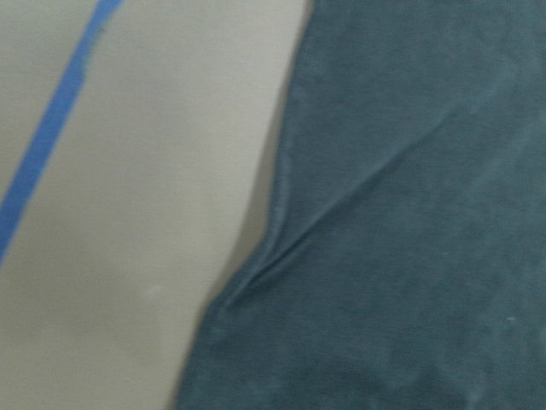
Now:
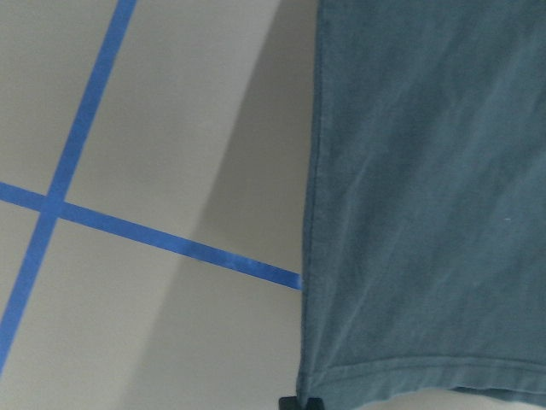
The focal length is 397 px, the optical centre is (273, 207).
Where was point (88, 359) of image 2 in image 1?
out of view
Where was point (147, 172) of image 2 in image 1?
[61, 367]
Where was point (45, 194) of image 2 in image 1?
out of view
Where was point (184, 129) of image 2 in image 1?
[120, 300]
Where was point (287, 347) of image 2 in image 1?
out of view
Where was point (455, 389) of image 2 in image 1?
out of view
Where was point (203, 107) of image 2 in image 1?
[148, 268]
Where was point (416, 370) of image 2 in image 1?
out of view
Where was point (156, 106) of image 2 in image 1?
[81, 270]
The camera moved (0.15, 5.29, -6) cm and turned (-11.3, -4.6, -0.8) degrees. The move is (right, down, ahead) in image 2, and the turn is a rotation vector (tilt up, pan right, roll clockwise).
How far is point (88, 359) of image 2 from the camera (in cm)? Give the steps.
Match in image 1: out of view, so can't triangulate
Estimated depth ≈ 23.9 cm
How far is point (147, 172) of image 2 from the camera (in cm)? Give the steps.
Match in image 1: (61, 367)
Lens distortion: small
With the camera's turn undone = (61, 367) rotated by (11.3, 4.6, 0.8) degrees = (109, 275)
Disparity in y = 275 − 172 = 103 px
Pixels from centre = 275 − 207 = 68 px
Depth = (focal length × move down − pixels from centre × move ahead) / disparity = (397 × 5.29 − 68 × (-6)) / 103 = (2100.13 − (-408)) / 103 = 2508.13 / 103 = 24.4 cm
